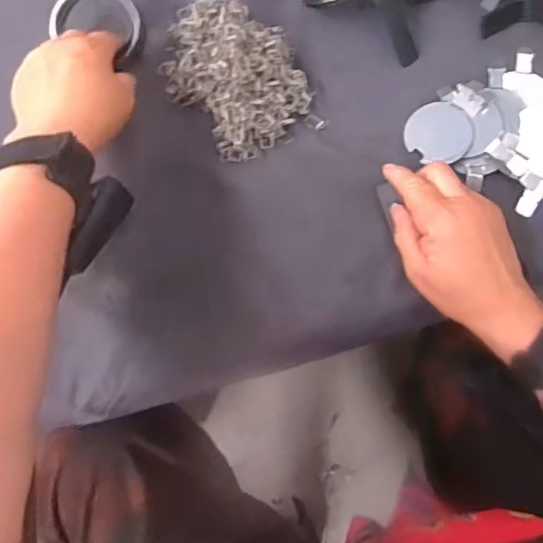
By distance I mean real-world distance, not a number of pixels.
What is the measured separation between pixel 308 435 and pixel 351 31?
0.580 meters

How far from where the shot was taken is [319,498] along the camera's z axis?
837mm

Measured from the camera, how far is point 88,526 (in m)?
0.495

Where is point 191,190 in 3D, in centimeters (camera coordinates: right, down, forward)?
(-5.9, -6.7, 45.3)

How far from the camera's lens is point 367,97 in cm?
46.1

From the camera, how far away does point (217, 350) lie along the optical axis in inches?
16.68

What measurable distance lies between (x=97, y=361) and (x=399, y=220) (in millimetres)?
226

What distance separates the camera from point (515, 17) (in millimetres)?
440

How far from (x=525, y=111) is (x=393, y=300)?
0.620 feet

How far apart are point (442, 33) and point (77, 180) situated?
32.0 centimetres

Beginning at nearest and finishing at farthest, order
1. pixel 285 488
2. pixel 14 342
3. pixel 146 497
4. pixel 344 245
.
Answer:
pixel 14 342 → pixel 344 245 → pixel 146 497 → pixel 285 488

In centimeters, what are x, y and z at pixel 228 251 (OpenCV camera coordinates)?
(-2.8, -1.9, 43.4)

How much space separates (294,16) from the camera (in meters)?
0.486

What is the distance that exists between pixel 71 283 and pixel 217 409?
0.473 metres

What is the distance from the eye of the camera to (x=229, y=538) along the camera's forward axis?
514mm

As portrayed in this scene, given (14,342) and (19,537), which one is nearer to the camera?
(19,537)

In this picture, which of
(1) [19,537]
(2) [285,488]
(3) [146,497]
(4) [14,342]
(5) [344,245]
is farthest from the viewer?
(2) [285,488]

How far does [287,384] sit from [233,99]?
0.527 meters

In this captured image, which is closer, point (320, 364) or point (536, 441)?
point (536, 441)

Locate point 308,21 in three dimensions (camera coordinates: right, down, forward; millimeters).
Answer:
(31, -232, 484)

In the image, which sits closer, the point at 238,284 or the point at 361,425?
the point at 238,284

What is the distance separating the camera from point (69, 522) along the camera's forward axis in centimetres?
50.3

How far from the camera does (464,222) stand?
1.171 feet
